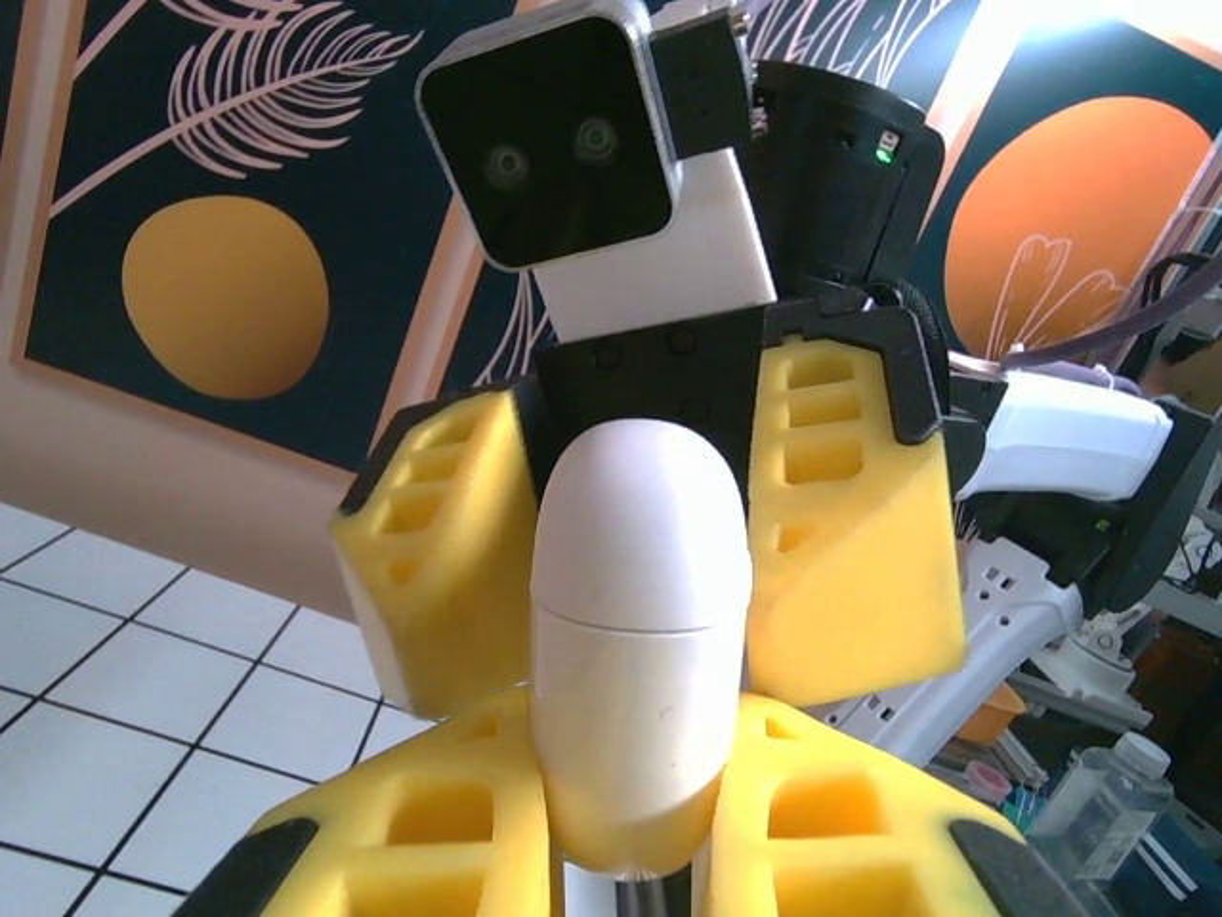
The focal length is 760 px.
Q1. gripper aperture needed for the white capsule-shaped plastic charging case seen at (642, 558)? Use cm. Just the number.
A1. 1.9

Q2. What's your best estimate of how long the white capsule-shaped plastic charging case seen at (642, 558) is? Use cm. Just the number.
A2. 4.3

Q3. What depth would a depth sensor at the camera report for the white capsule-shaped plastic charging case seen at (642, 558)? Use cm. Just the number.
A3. 6.6

